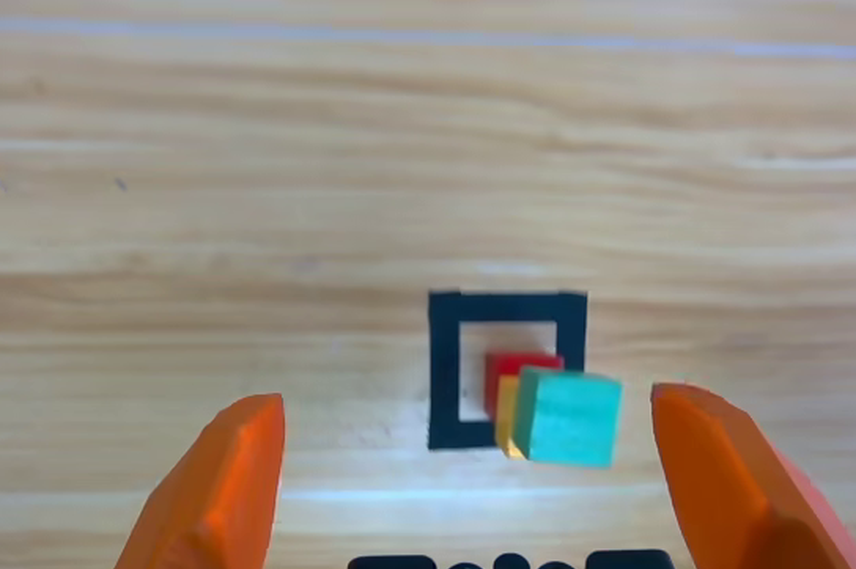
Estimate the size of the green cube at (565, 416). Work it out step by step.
Actual size ≈ 5.2 cm
Endpoints: (517, 411), (615, 423)
Apparent size = sqrt((615 - 517)^2 + (423 - 411)^2) = 99 px
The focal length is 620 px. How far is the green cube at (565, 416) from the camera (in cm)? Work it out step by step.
Distance from the camera = focal length * actual size / apparent size = 620 * 5.2 / 99 = 32.6 cm
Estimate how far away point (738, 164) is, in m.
0.39
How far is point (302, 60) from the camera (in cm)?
37.0
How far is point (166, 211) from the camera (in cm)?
37.6
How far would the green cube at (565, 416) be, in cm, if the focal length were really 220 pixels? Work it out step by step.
Distance from the camera = focal length * actual size / apparent size = 220 * 5.2 / 99 = 11.6 cm
